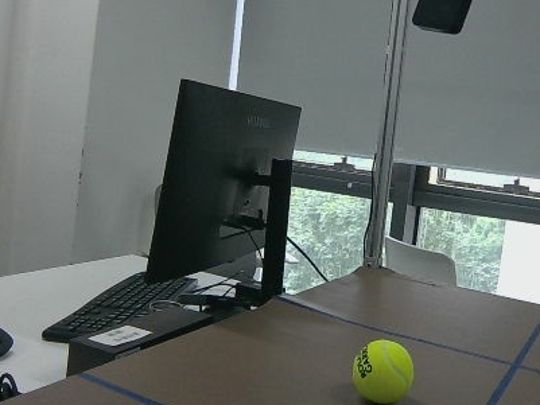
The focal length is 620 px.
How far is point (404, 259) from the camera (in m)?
2.08
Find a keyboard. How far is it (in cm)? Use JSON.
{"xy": [121, 303], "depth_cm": 119.8}
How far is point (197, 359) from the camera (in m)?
0.75
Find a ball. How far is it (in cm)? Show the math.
Position in the image: (381, 363)
Edges: (353, 372), (414, 372)
Apparent size = 414 - 353 = 61 px
Real size ~ 6.6 cm
Distance from the camera = focal length * real size / apparent size = 620 * 6.6 / 61 = 67.1 cm
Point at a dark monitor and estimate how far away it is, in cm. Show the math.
Position in the image: (222, 209)
Edges: (216, 267), (245, 94)
Apparent size = sqrt((245 - 216)**2 + (267 - 94)**2) = 175 px
Real size ~ 31.2 cm
Distance from the camera = focal length * real size / apparent size = 620 * 31.2 / 175 = 110.5 cm
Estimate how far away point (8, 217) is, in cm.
226.4
